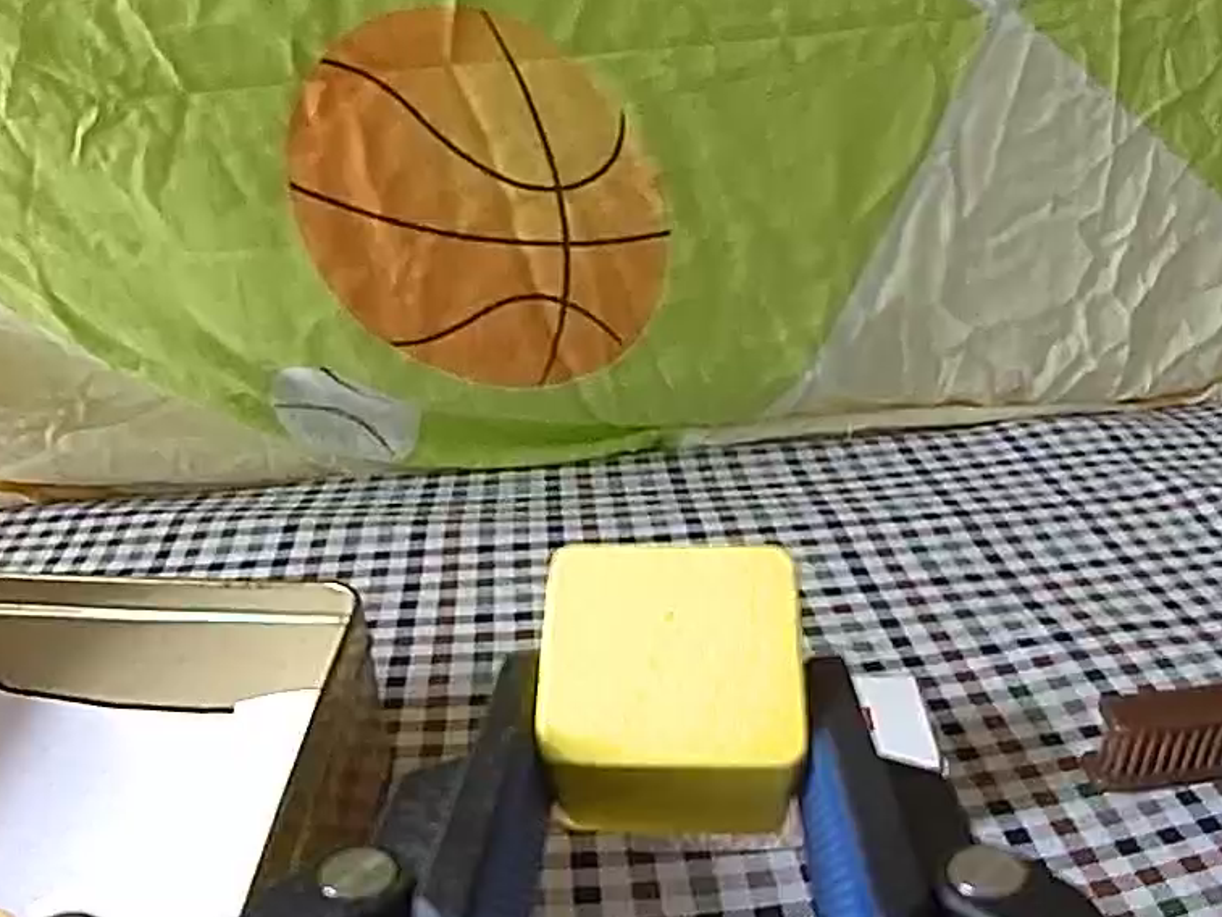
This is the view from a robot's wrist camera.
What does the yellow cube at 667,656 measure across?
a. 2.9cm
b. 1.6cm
a
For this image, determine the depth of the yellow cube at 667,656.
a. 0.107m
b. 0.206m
a
